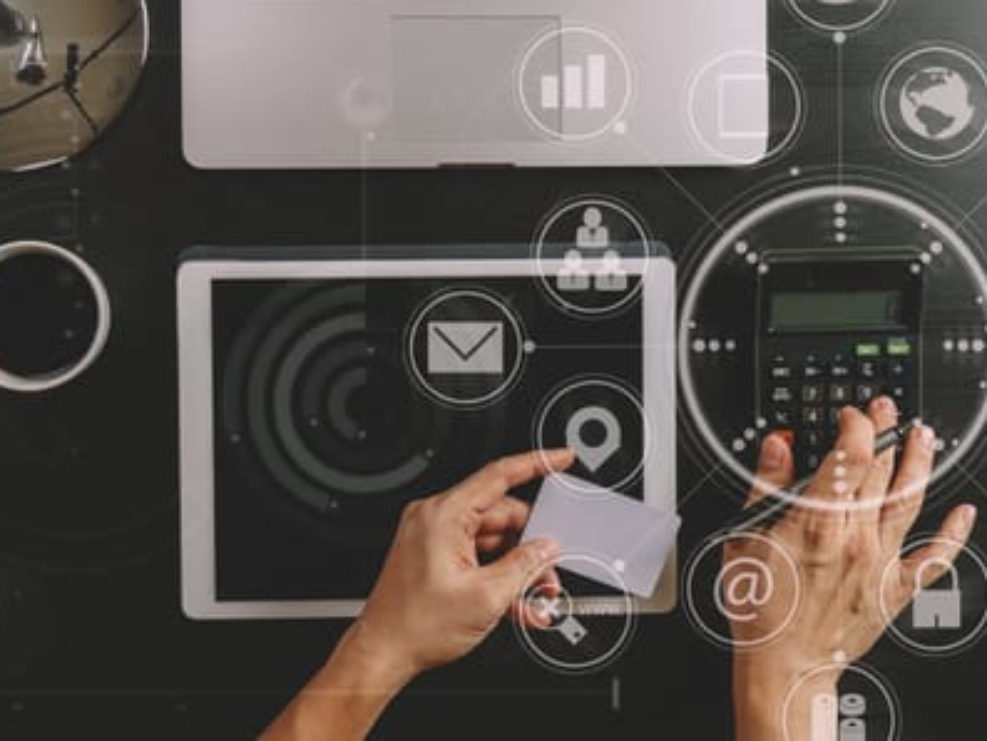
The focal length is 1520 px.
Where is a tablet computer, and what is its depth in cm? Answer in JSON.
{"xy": [401, 404], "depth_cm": 92.1}
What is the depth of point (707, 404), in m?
0.922
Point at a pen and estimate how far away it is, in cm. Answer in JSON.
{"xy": [794, 491], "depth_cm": 91.8}
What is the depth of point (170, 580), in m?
0.931
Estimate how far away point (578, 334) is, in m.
0.915
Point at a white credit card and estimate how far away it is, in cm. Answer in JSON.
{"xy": [602, 533], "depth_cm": 91.3}
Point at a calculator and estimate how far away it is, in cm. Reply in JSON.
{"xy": [834, 341], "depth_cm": 89.9}
